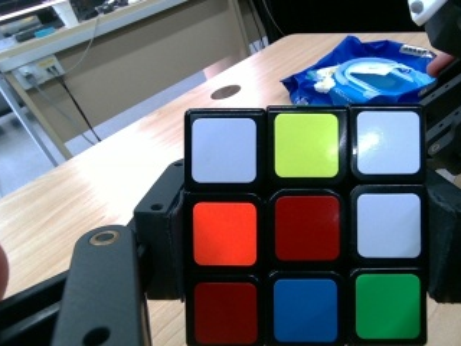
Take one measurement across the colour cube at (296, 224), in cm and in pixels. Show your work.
Physical span: about 6.2 cm
Edges: (185, 224), (425, 224)
Apparent span = 425 - 185 = 240 px
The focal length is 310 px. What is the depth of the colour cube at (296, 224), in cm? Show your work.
Depth = focal length * physical span / apparent span = 310 * 6.2 / 240 = 8.0 cm
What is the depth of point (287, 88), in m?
0.395
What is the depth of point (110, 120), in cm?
153.4
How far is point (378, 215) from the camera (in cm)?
8.0
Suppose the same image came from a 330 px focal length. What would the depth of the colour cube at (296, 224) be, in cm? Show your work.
Depth = focal length * physical span / apparent span = 330 * 6.2 / 240 = 8.5 cm
